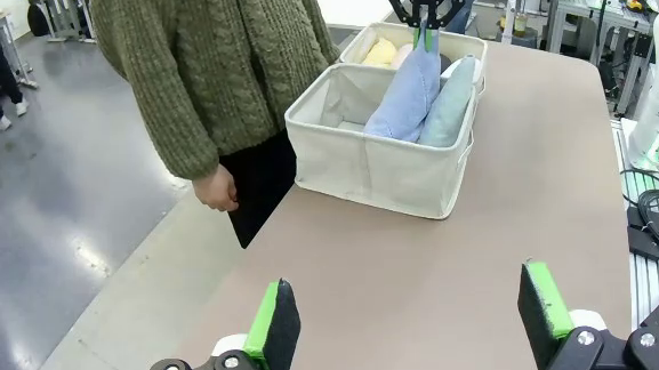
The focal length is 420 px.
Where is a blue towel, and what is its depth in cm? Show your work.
Pixel: (412, 93)
Edges: (394, 78), (433, 101)
Size in the image = √((433 - 394)² + (101 - 78)²) = 45 px
True size ≈ 7.5 cm
Depth = focal length × true size / size in the image = 420 × 7.5 / 45 = 70.0 cm
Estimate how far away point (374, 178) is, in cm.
64.6
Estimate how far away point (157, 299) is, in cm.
149.1
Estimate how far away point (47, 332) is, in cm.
132.7
